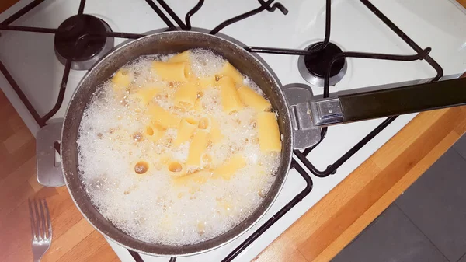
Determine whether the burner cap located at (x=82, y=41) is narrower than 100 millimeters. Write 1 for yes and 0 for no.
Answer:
1
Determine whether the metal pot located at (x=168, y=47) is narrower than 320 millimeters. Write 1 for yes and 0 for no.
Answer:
1
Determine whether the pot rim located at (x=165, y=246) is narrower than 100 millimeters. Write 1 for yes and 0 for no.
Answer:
0
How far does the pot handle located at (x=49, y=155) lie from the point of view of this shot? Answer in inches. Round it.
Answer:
24 inches or so.
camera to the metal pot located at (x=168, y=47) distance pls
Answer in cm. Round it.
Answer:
The camera is 63 centimeters from the metal pot located at (x=168, y=47).
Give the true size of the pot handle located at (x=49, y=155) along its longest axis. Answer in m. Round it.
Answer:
It's about 0.07 meters long.
